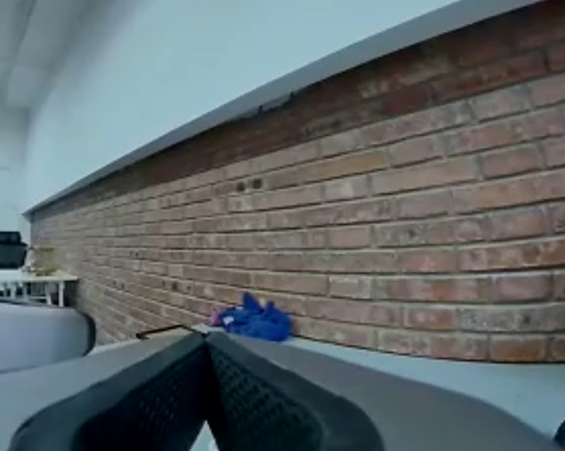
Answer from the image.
Assess if pixel <311, 336> is at a larger distance from the camera than pixel <7, 240>. Return a boolean.
false
Could you tell me how far apart pixel <82, 137> and pixel <250, 124> really are in feet? No need to be exact.
5 feet
What is the depth value of pixel <61, 74> in feet? No need to be exact.
8 feet
For this image, determine the depth of pixel <23, 57>. Answer in feet. No need to be exact.
8 feet
Given pixel <82, 137> and pixel <250, 124>, return the one farther from the camera.
pixel <82, 137>
Please tell me the depth of pixel <183, 114> as seen from the camera. Answer in feet. No need to be exact.
3 feet
If you stretched a string from pixel <23, 57> straight to pixel <61, 74>, how long would it be in feet? No need to be exact.
3 feet
